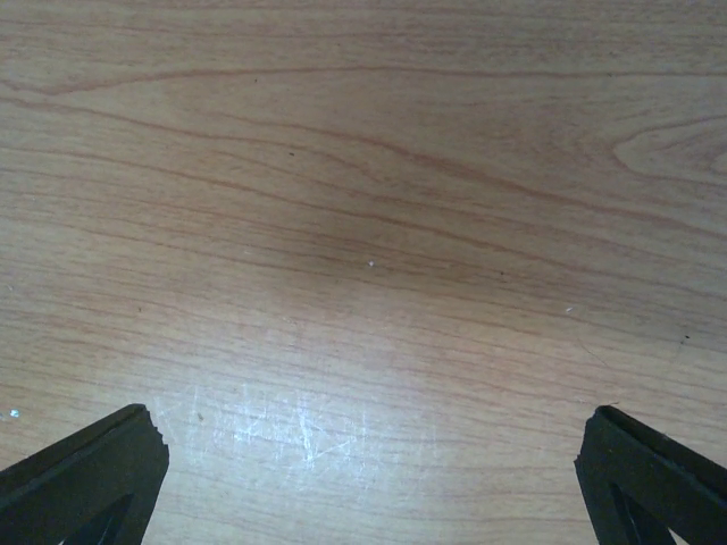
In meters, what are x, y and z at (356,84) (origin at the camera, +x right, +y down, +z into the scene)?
(-0.002, -0.053, 0.125)

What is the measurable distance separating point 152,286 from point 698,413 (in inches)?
6.69

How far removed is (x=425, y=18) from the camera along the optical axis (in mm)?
121

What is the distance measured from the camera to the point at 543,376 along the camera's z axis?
0.434ft

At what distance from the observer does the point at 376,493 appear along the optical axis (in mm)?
144

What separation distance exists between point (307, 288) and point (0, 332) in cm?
10.8

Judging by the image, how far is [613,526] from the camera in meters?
0.08

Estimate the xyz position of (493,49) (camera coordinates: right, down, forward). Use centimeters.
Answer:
(3.5, -6.1, 12.0)

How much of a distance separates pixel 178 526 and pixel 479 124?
16.5 centimetres

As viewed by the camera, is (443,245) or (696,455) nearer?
(696,455)

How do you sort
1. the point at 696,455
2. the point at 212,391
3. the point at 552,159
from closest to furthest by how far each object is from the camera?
the point at 696,455 < the point at 552,159 < the point at 212,391

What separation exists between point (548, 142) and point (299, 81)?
72 mm

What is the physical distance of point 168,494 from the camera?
15.2 cm

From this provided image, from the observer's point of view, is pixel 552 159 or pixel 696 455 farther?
pixel 552 159

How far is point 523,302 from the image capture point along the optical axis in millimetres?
130

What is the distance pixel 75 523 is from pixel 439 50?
13.1cm

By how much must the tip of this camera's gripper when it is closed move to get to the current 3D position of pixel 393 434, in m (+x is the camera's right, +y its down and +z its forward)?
(0.008, 0.017, 0.045)

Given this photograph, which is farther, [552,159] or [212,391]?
[212,391]

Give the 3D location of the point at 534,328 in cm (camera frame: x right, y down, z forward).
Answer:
(5.0, 1.7, 13.1)

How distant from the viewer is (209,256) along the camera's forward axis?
138mm

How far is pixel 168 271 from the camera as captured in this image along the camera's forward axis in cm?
14.0

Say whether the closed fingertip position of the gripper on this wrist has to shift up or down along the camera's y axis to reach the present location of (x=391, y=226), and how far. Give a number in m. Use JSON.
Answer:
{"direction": "up", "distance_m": 0.047}

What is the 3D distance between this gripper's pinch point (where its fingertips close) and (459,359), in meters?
0.05

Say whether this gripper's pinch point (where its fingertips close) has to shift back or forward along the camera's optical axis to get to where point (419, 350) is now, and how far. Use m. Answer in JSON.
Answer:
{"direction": "forward", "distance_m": 0.040}

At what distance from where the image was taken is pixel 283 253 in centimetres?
13.5

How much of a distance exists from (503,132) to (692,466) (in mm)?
90

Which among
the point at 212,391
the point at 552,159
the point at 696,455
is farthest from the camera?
the point at 212,391
